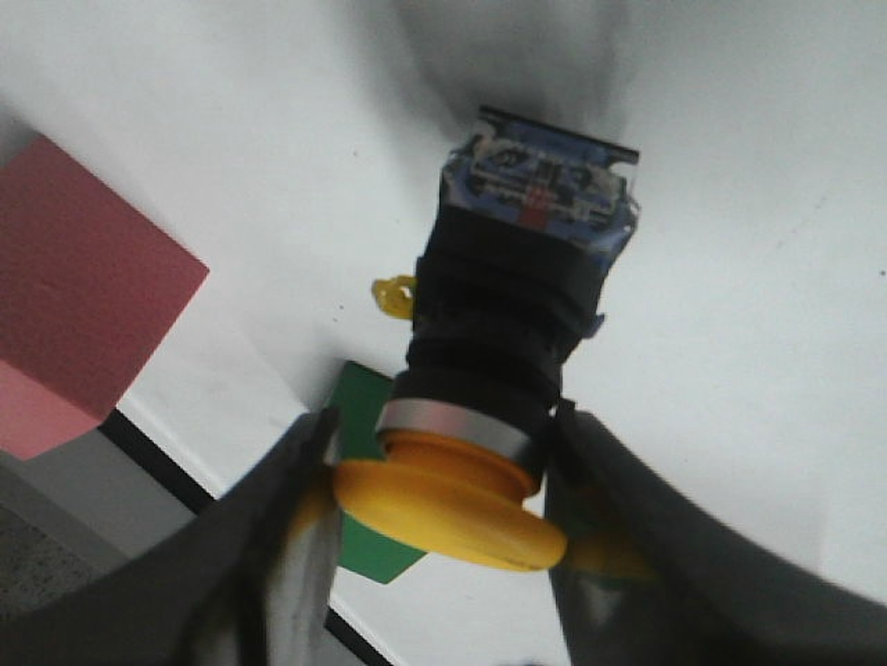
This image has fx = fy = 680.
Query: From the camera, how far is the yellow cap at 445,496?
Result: 9.3 centimetres
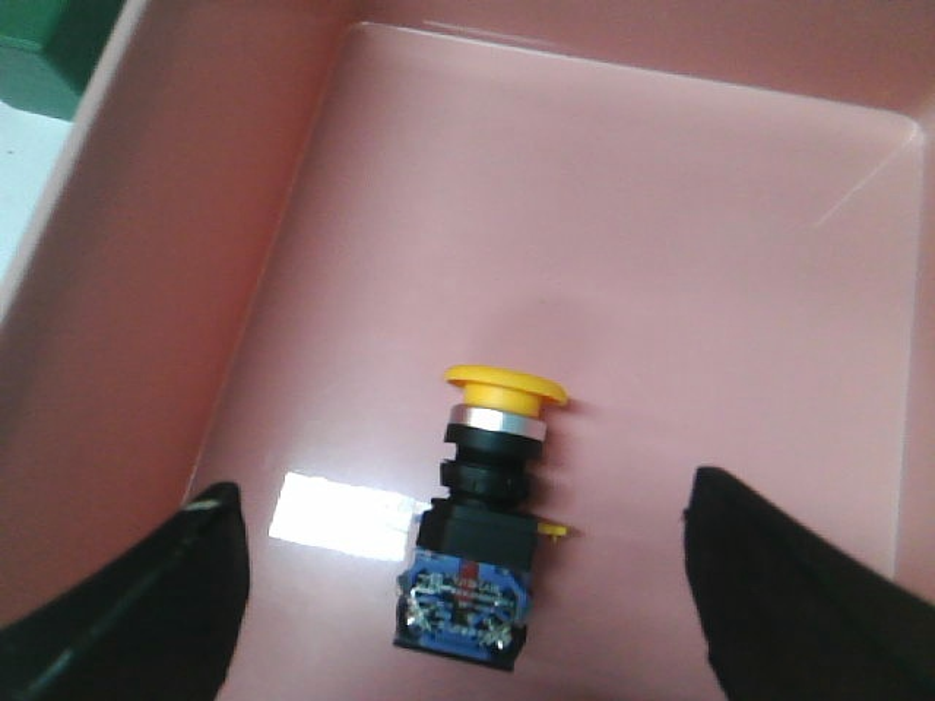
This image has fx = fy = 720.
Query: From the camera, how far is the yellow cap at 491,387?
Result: 21.3 centimetres
